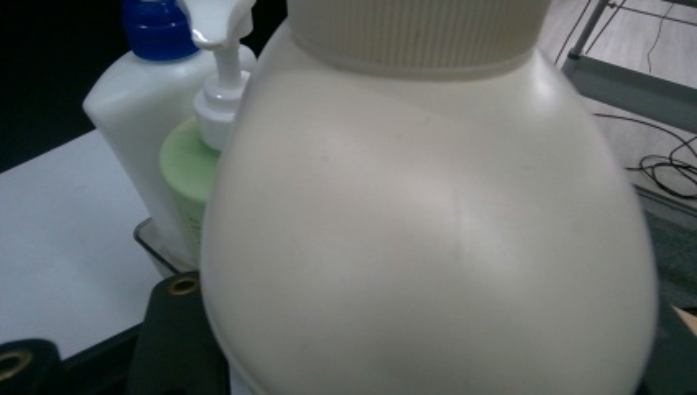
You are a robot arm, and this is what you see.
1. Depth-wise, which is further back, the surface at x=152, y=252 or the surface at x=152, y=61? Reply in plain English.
The surface at x=152, y=252 is the more distant one.
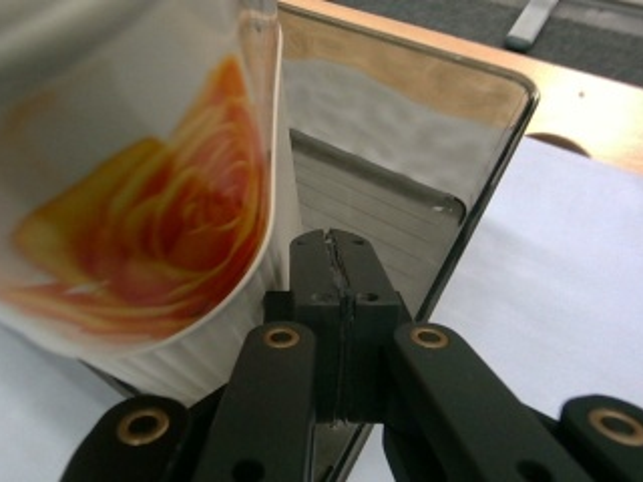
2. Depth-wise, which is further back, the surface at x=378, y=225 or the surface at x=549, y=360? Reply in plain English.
The surface at x=378, y=225 is the more distant one.
